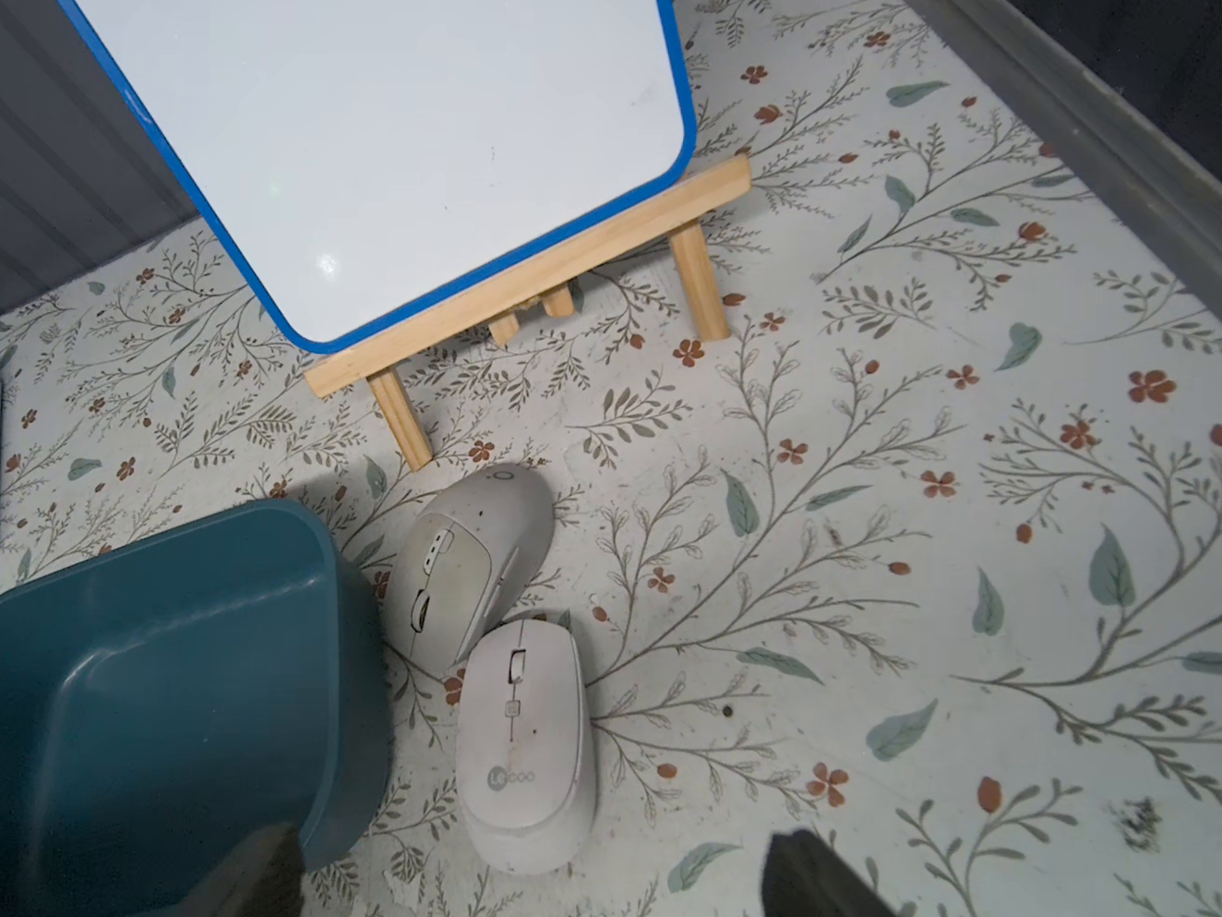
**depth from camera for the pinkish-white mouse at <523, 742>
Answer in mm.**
259

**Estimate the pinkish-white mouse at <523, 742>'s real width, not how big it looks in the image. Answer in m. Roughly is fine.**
0.06

